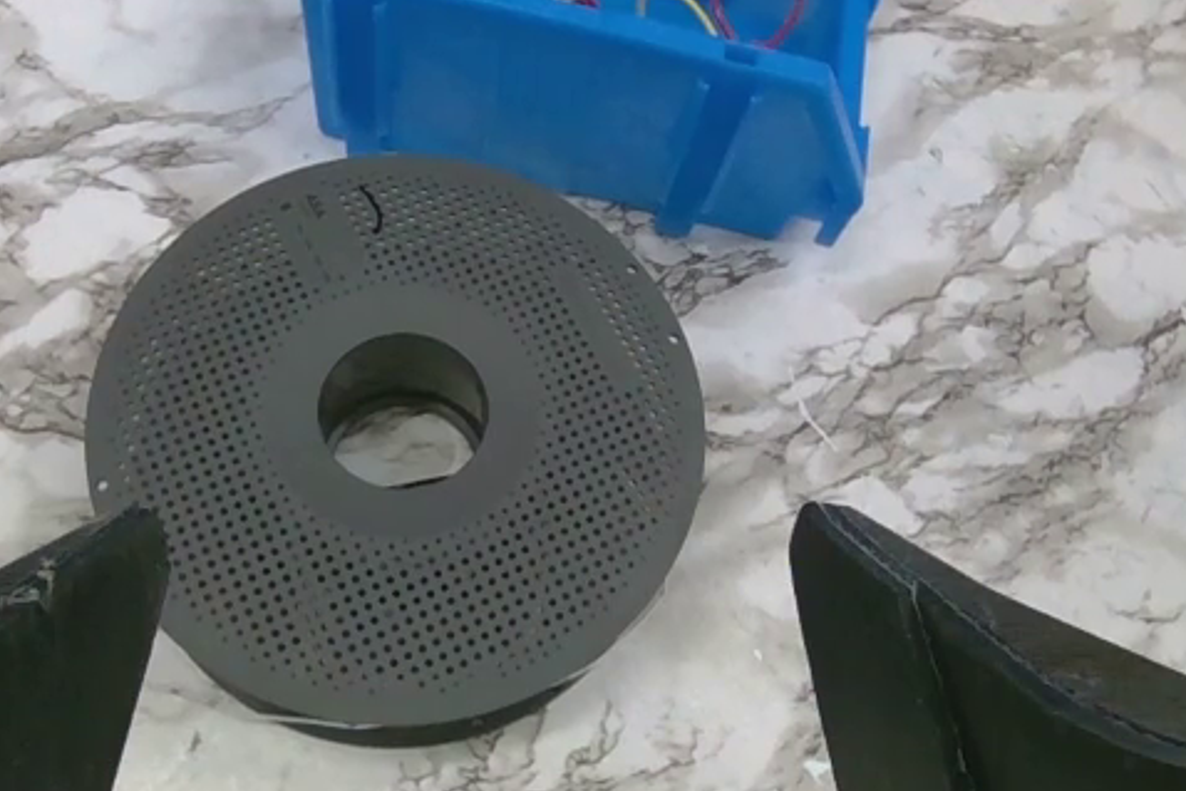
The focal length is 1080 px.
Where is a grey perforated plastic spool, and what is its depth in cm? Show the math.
Position in the image: (390, 281)
Opposite edges: (186, 232), (604, 649)
Apparent size = sqrt((604 - 186)^2 + (649 - 232)^2) = 590 px
Actual size ≈ 19.7 cm
Distance from the camera = focal length * actual size / apparent size = 1080 * 19.7 / 590 = 36.1 cm
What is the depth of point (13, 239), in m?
0.43
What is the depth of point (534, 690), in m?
0.32
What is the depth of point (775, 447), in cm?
43.4
